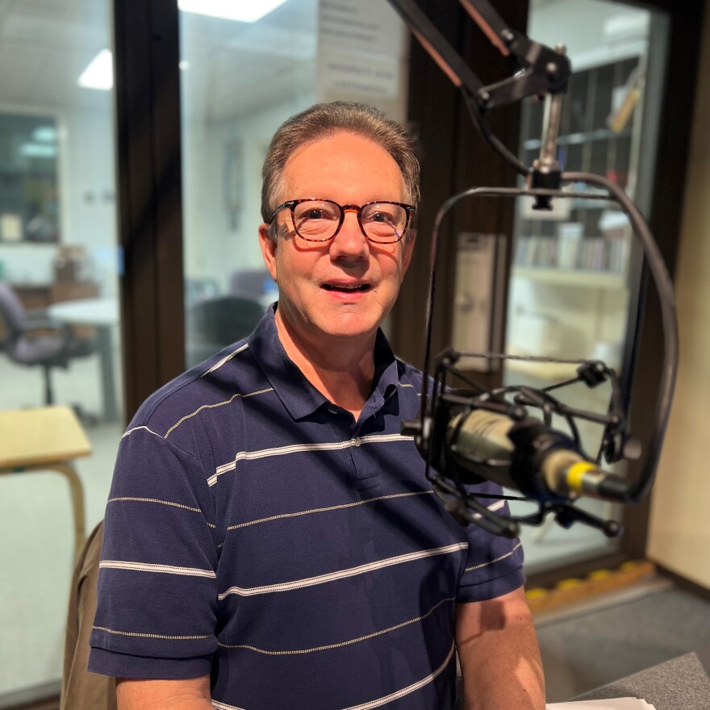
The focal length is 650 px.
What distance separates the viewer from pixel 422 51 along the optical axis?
6.52 ft

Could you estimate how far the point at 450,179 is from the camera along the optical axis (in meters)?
2.09

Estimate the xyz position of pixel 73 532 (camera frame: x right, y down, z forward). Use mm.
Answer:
(-870, 548, 2012)

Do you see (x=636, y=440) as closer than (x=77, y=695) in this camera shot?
Yes

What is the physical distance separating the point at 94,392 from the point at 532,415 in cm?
182

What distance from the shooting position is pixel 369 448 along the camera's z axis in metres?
1.01

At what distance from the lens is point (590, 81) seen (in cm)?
355

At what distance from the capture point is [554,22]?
2.89m

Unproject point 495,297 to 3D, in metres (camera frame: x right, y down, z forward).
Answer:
(0.49, -0.20, 2.24)

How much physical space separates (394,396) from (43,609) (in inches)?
62.3

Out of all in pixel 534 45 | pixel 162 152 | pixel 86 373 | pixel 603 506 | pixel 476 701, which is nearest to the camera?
pixel 534 45

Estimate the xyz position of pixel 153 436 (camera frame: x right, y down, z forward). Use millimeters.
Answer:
(-265, 108, 855)

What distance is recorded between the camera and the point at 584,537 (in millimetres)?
2816

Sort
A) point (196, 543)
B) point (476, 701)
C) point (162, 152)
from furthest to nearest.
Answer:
1. point (162, 152)
2. point (476, 701)
3. point (196, 543)

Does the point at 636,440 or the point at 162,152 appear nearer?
the point at 636,440

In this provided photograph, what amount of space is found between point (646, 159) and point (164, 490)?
2.37 m

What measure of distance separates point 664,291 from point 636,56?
3.38 meters

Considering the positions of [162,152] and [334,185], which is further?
[162,152]

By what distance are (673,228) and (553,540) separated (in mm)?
1366

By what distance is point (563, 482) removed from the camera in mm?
379

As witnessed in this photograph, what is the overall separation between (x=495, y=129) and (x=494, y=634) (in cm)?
158

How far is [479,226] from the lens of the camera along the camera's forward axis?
85.0 inches

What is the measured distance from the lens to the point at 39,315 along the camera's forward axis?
2.06 m
